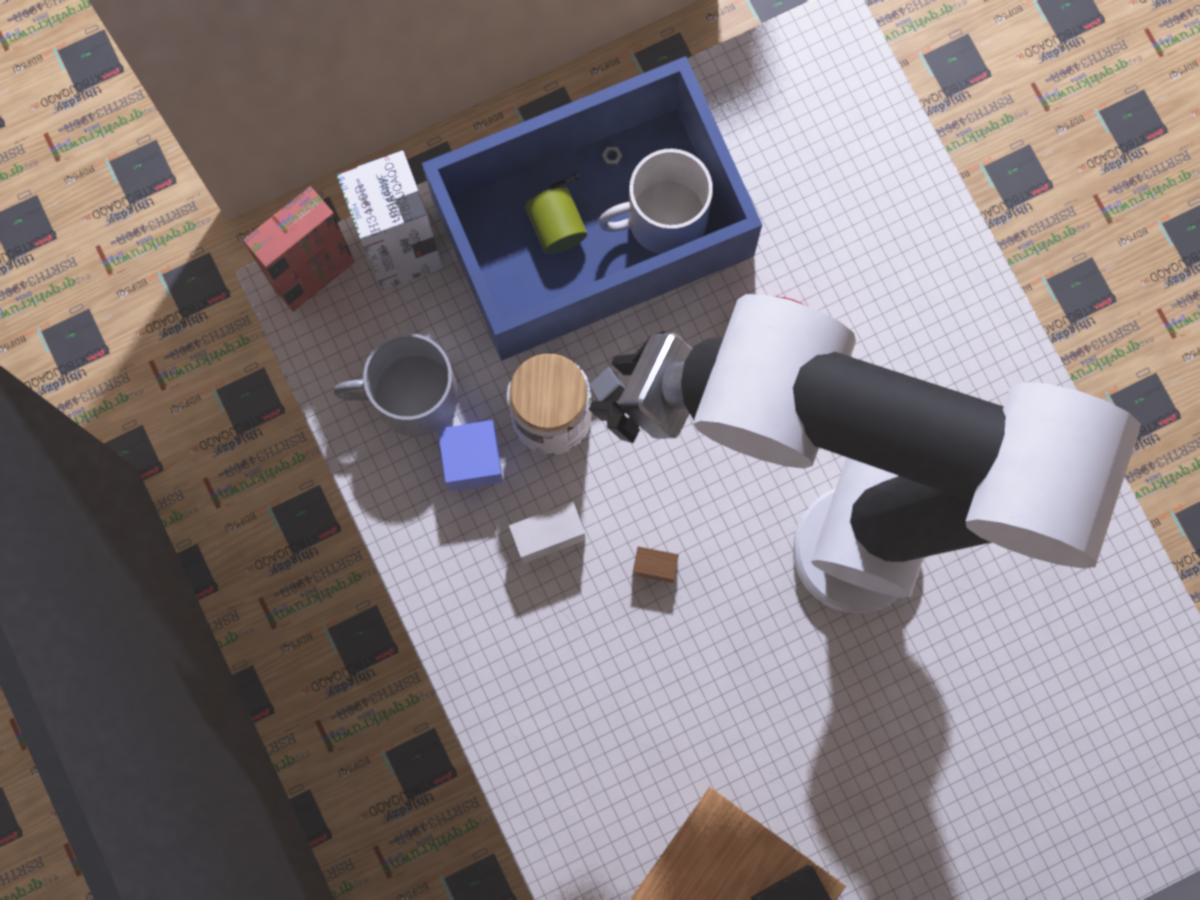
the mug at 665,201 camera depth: 2.2 m.
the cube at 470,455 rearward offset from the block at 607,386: 0.3 m.
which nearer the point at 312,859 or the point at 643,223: The point at 643,223.
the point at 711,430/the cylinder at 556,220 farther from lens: The cylinder at 556,220.
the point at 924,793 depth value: 2.1 m.
